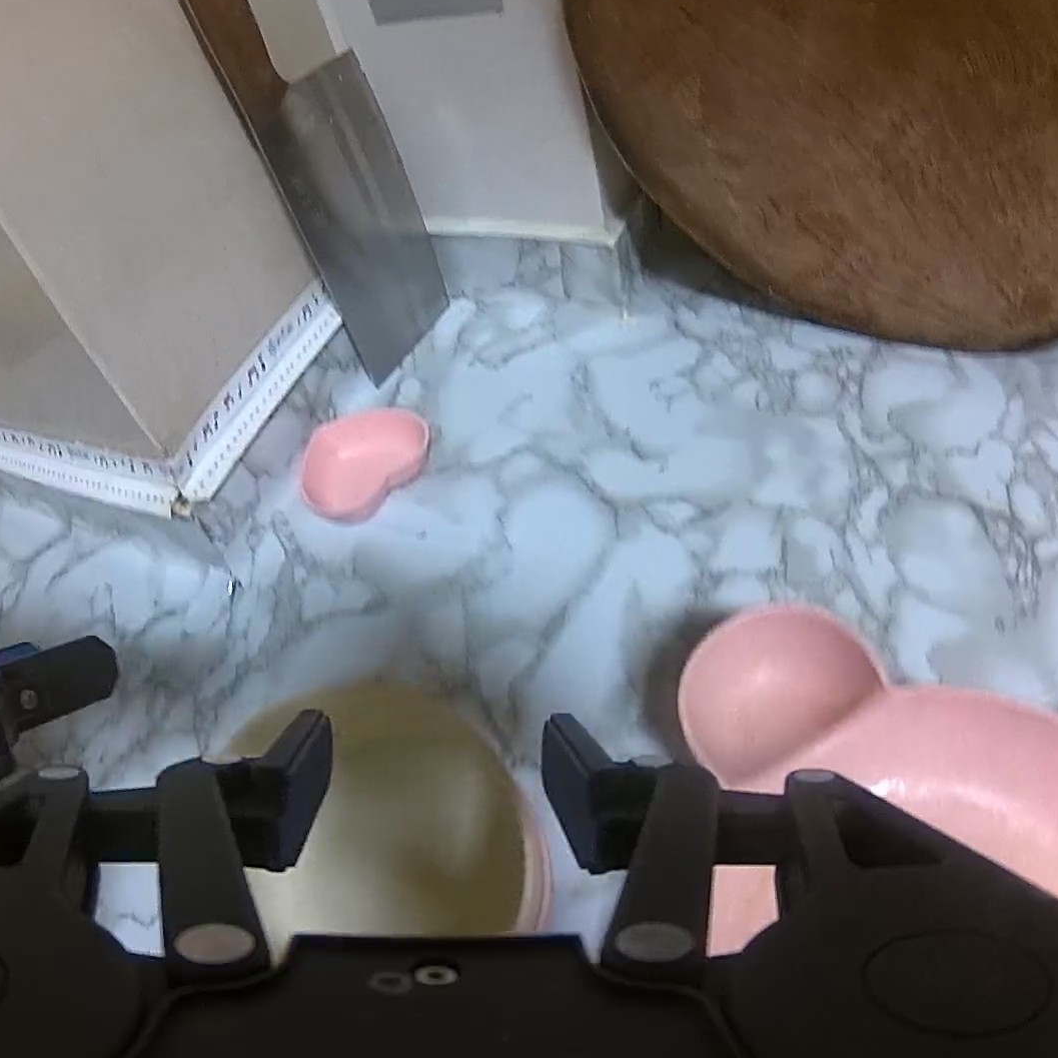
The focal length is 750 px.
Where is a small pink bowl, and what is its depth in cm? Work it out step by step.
Pixel: (367, 454)
Opposite edges: (307, 504), (413, 413)
Apparent span = sqrt((413 - 307)**2 + (504 - 413)**2) = 140 px
Actual span ~ 7.8 cm
Distance from the camera = focal length * actual span / apparent span = 750 * 7.8 / 140 = 41.8 cm
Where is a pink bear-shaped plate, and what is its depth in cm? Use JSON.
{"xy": [1035, 816], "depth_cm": 19.5}
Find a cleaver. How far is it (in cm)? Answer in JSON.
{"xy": [323, 138], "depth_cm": 36.4}
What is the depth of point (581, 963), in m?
0.06
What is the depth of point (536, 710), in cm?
31.8
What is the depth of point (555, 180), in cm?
40.3
